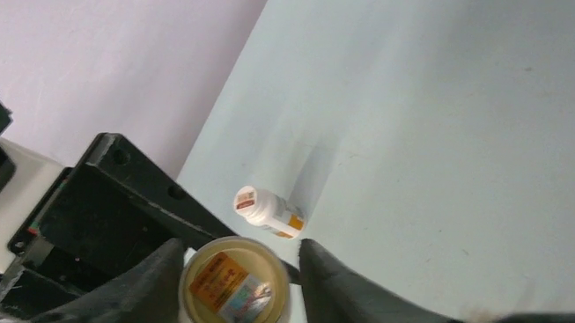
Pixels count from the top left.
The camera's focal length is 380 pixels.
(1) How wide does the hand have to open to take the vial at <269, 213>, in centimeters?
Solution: 4.6 cm
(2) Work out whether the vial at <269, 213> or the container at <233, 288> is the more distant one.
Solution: the vial
